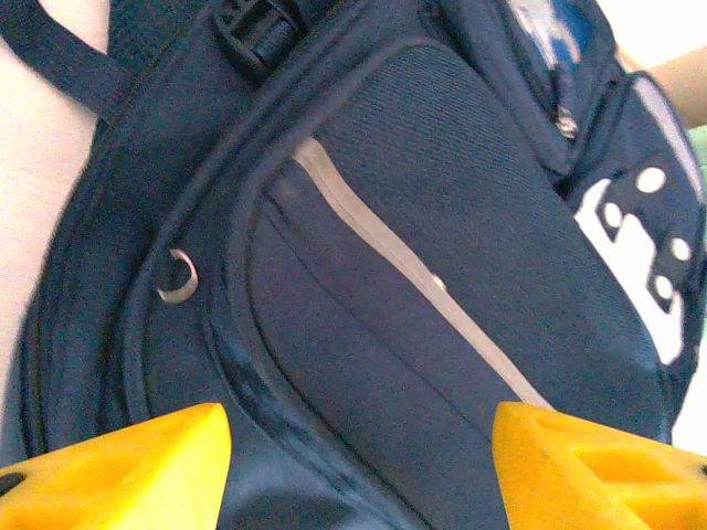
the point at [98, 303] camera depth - 0.166 m
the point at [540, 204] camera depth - 0.206 m
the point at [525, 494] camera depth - 0.077 m
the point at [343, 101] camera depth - 0.161 m
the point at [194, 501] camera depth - 0.076 m
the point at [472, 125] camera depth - 0.188 m
